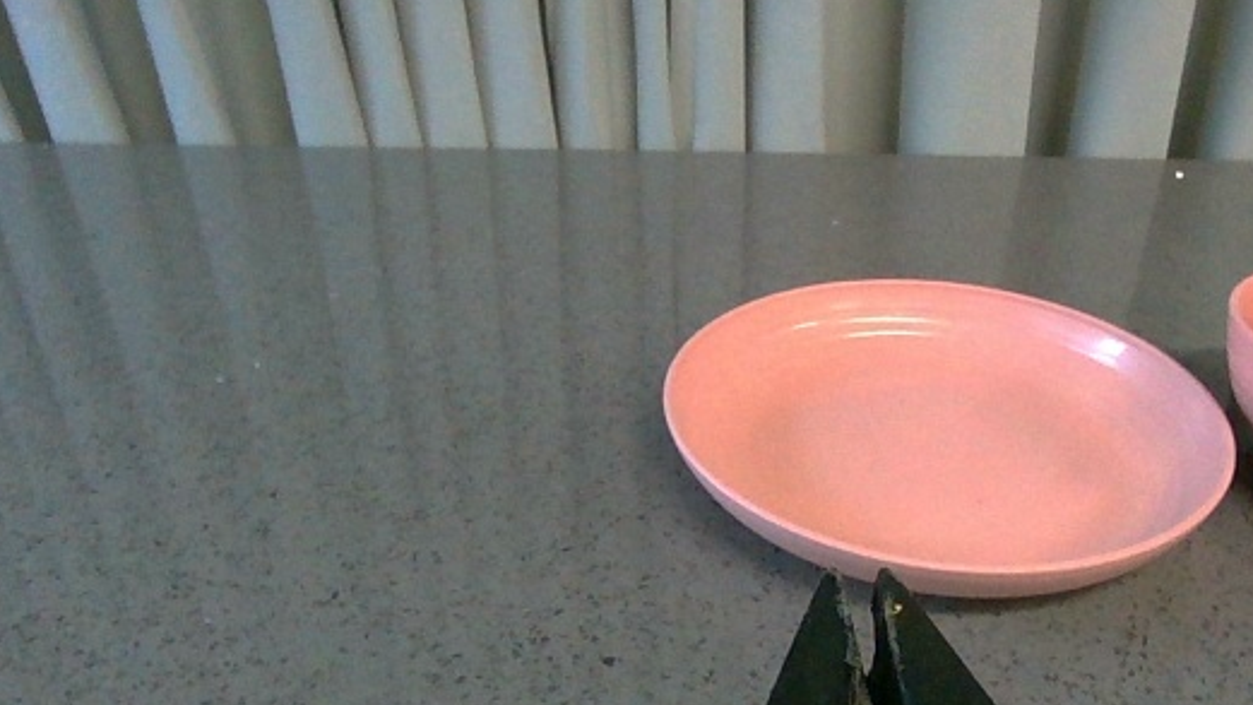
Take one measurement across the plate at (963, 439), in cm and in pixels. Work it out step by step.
Physical span ≈ 18.1 cm
Opposite edges: (665, 398), (1229, 478)
Span in pixels = √((1229 − 665)² + (478 − 398)²) = 570 px
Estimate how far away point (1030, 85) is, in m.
0.698
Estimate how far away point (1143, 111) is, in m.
0.697
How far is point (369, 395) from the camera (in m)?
0.388
